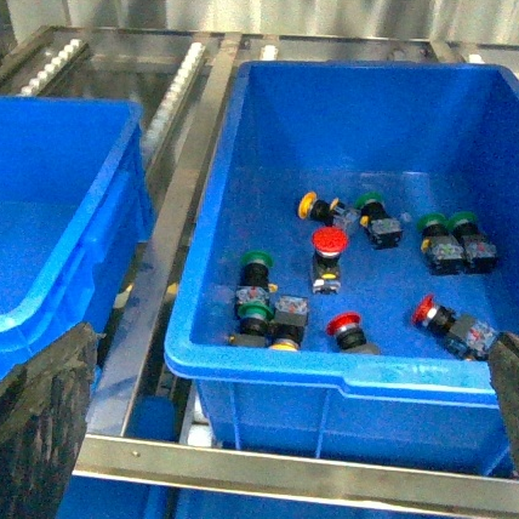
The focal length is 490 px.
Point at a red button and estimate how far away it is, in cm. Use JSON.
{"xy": [330, 240], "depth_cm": 57.7}
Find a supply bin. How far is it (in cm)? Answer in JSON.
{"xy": [443, 137], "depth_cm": 69.5}
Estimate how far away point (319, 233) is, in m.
0.591
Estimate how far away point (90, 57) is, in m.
1.009
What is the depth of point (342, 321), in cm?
50.9
